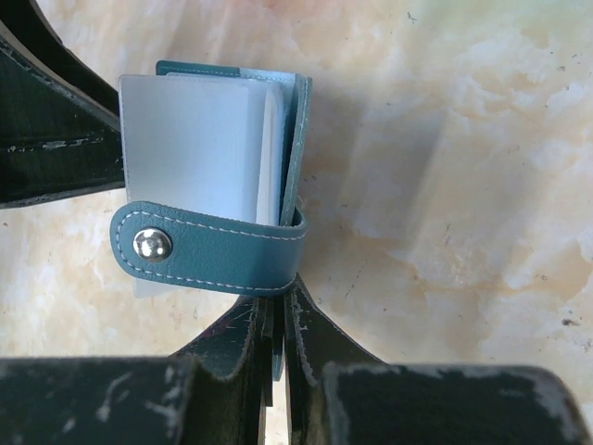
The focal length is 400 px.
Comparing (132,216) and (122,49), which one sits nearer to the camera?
(132,216)

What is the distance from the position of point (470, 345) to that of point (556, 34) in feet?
0.406

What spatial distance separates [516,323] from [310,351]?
110 millimetres

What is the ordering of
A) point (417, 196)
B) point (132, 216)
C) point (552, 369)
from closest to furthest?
1. point (132, 216)
2. point (552, 369)
3. point (417, 196)

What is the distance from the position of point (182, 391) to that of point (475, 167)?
0.159 meters

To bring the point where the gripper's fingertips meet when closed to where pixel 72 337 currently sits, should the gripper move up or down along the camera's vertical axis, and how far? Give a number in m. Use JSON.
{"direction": "down", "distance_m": 0.066}

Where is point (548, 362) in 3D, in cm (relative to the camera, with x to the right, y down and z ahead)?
(9.1, 5.0, 14.5)

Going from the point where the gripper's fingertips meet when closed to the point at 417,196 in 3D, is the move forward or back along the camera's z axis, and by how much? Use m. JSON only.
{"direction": "forward", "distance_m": 0.026}

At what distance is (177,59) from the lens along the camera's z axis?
26.5cm

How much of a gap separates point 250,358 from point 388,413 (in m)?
0.046

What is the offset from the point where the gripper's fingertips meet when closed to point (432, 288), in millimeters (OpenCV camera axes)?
(63, 6, 19)

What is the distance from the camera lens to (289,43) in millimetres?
218

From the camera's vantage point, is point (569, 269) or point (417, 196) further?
point (417, 196)

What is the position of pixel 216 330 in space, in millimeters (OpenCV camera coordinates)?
(-18, 24, 89)

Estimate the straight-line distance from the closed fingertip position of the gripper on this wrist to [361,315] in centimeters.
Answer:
5.4

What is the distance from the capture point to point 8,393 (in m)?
0.031

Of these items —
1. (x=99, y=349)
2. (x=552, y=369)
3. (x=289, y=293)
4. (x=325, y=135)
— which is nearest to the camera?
(x=289, y=293)

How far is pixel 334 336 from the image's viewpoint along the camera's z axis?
0.086 metres

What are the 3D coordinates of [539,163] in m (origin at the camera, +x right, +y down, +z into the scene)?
(0.092, -0.022, 0.152)

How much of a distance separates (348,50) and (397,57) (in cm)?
2.6

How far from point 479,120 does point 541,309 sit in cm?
7.7

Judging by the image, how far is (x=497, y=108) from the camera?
16.1cm

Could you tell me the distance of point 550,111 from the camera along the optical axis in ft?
0.497

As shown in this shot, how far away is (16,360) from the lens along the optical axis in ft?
0.109

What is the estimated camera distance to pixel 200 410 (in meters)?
0.037

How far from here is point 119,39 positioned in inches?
11.89
